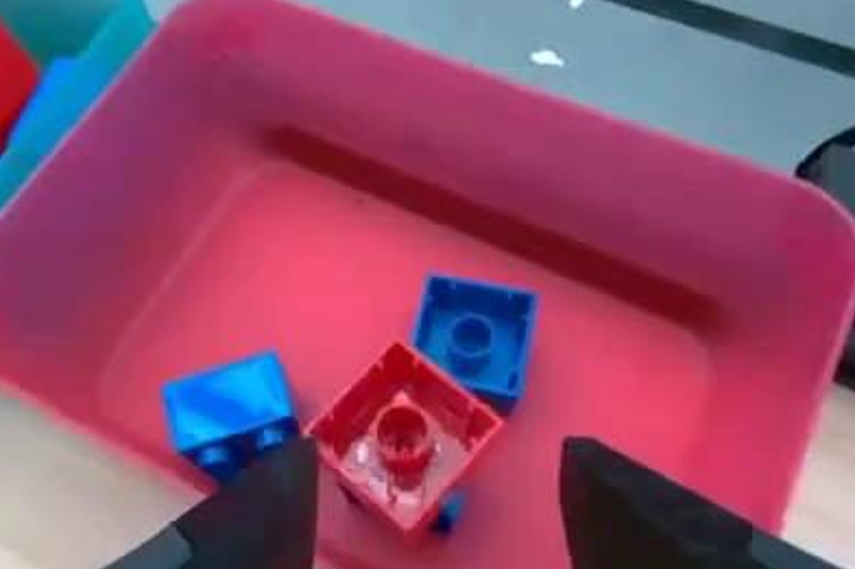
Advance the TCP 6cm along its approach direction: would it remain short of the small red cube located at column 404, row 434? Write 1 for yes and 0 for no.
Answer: 0
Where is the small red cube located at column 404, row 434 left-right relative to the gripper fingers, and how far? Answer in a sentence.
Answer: Laterally, the small red cube located at column 404, row 434 lies away from the gripper tips by 0.4cm to the left.
